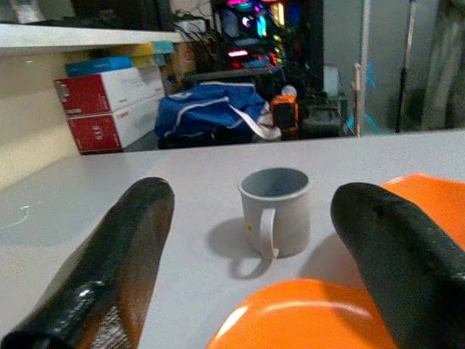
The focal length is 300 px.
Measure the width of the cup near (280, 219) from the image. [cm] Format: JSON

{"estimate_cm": 7.0}

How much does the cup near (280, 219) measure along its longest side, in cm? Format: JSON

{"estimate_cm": 10.5}

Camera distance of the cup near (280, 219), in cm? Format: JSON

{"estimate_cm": 30.0}

